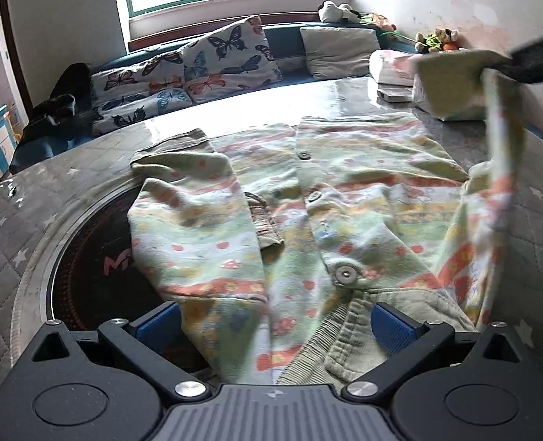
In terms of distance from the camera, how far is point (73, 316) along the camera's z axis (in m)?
0.183

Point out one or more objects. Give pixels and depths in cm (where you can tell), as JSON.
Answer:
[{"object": "dark round inset", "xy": [88, 271], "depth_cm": 21.8}, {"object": "sleeve", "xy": [499, 176]}, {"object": "table", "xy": [88, 152], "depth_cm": 41.0}, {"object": "cardigan", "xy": [314, 212], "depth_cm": 23.2}]

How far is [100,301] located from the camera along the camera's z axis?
0.635 ft

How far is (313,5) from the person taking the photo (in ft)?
7.282

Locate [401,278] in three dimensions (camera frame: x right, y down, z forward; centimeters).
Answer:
(7.7, 3.4, 16.2)

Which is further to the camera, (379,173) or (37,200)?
(37,200)

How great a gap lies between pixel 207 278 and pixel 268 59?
1.829 meters

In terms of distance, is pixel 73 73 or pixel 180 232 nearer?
pixel 180 232

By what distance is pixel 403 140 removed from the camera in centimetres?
32.2

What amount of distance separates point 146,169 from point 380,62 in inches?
19.32

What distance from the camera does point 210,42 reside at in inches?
60.52

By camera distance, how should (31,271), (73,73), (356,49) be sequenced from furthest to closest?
(356,49) > (73,73) > (31,271)

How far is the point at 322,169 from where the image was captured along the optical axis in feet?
0.927

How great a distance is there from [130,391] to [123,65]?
199.0 centimetres

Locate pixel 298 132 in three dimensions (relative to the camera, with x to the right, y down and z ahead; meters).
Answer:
(0.032, -0.106, 0.344)

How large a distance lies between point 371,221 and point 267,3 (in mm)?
2714

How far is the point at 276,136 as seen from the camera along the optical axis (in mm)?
348

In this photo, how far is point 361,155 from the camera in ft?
0.989
